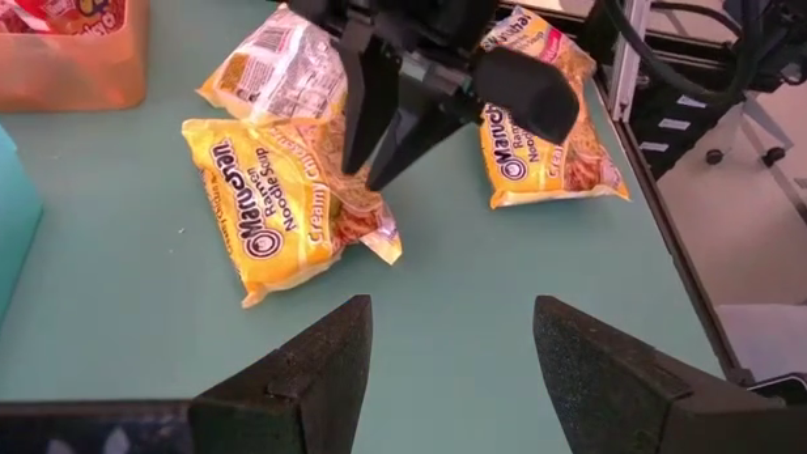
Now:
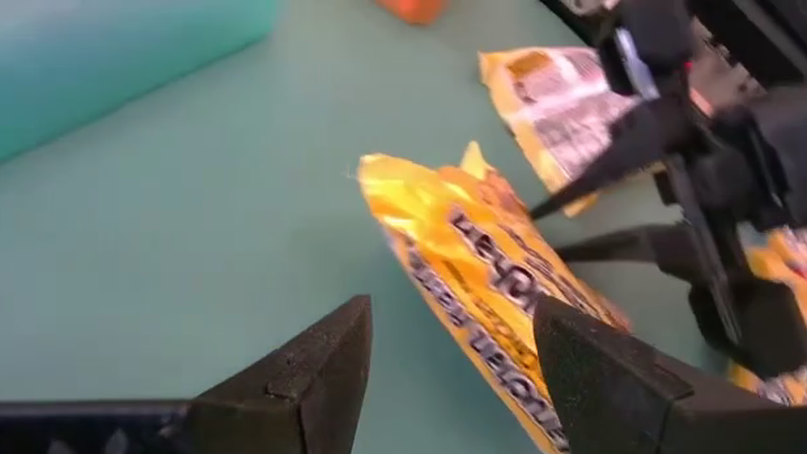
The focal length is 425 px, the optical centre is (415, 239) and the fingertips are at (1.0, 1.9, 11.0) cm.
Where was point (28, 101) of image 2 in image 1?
out of view
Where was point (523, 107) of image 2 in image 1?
[254, 105]
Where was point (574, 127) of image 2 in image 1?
[295, 94]
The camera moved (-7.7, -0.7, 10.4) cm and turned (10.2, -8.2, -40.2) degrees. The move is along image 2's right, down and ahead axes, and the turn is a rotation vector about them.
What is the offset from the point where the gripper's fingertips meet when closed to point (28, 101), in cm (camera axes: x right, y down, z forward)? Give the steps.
Same point in image 1: out of view, so can't triangulate
Estimated depth ≈ 12.7 cm
Right of the camera ≈ -11.7 cm
Down from the camera ≈ -4.2 cm
Offset = (right, down, depth) - fingertips = (-11.7, -4.2, 12.7) - (1.0, 1.9, 11.0) = (-12.7, -6.1, 1.7) cm
Between the fingers? no
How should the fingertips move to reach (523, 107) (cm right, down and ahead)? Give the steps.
Same point in image 1: (254, 105)
Lens distortion: small
Without the rotation = (254, 105) rotated by (-10.2, 8.2, 40.2) degrees = (411, 135)
Shift in x = 411 - 523 = -112 px
Pixels from centre = 411 - 415 = -4 px
Depth = (focal length · move right - pixels from centre · move ahead) / shift = (425 · (-7.7) - (-4) · 10.4) / (-112) = (-3272.5 - (-41.6)) / (-112) = -3230.9 / (-112) = 28.8 cm
Right of the camera = (x - centre x) · depth / focal length = (523 - 415) · 28.8 / 425 = 7.3 cm
Down from the camera = (y - centre y) · depth / focal length = (107 - 239) · 28.8 / 425 = -8.9 cm
Offset = (right, down, depth) - fingertips = (7.3, -8.9, 28.8) - (1.0, 1.9, 11.0) = (6.3, -10.8, 17.8) cm
Between the fingers? no
